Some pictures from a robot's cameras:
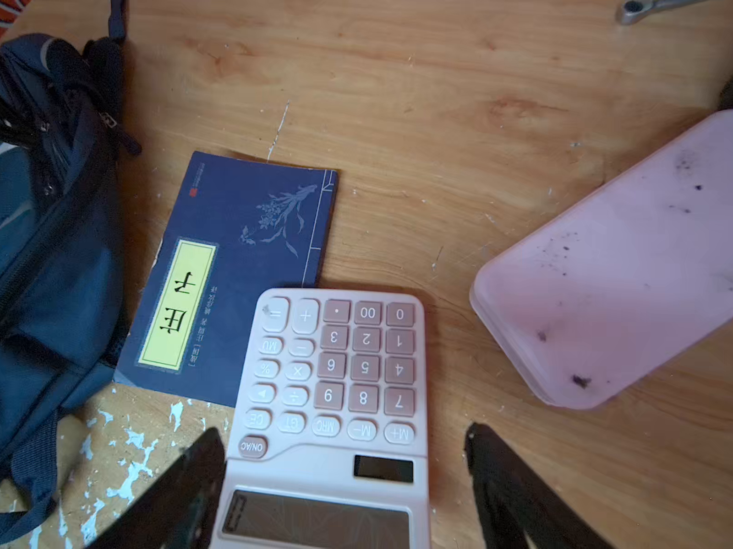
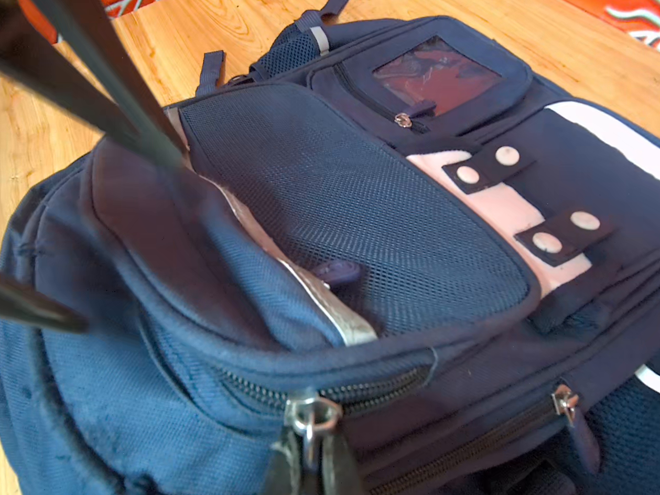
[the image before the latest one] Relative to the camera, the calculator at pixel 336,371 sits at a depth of 20.1 cm.
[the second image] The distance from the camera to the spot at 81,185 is 15.3 cm.
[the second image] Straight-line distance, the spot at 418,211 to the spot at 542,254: 6.1 cm.
